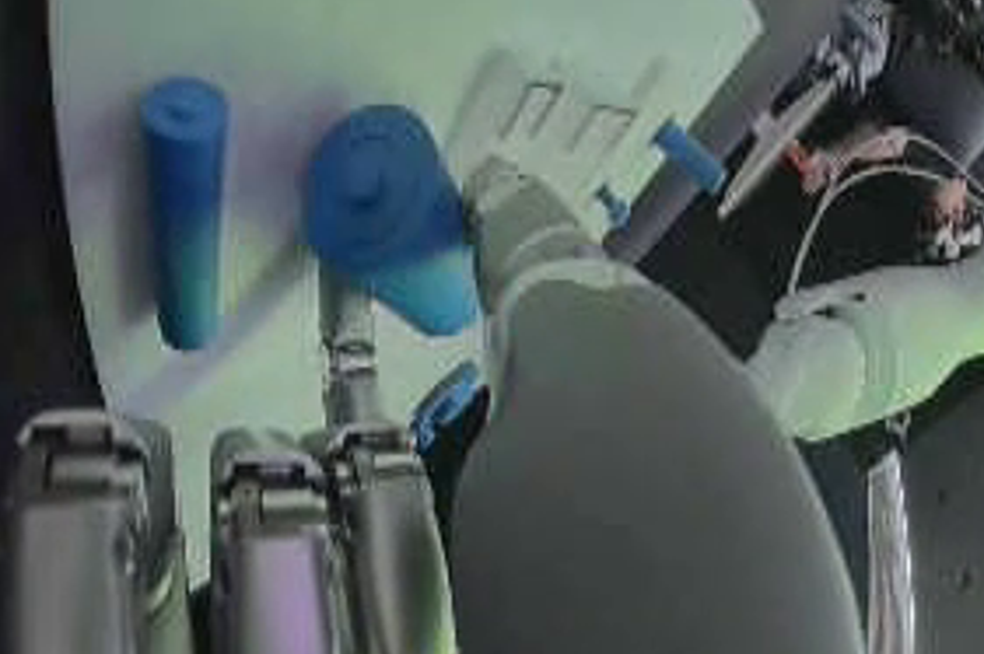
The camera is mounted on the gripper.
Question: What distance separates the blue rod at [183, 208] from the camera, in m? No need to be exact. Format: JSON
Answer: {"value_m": 0.07}

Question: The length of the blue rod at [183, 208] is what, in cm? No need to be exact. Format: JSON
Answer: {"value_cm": 5}

